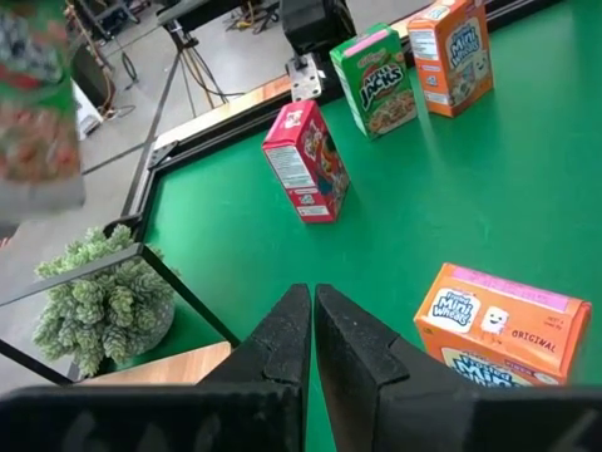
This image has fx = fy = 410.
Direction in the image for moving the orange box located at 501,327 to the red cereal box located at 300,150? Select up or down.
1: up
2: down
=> 1
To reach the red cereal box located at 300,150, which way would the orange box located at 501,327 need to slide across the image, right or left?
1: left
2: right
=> 1
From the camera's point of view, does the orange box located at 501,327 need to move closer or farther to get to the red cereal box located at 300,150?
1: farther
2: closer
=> 1
